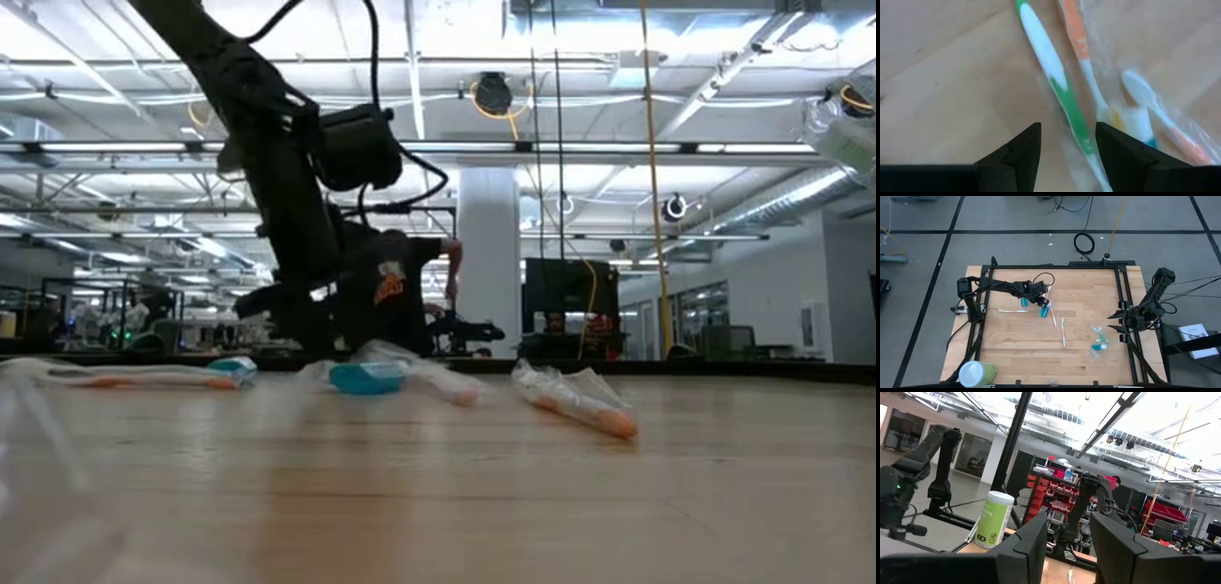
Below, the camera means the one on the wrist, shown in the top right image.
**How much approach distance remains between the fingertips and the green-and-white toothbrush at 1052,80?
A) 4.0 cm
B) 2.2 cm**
B

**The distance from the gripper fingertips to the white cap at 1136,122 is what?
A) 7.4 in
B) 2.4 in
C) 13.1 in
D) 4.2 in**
B

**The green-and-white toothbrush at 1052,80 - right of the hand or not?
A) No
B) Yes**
A

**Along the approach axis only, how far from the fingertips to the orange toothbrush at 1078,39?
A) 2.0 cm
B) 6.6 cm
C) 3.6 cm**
C

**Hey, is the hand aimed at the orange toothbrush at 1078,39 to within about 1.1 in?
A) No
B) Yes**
A

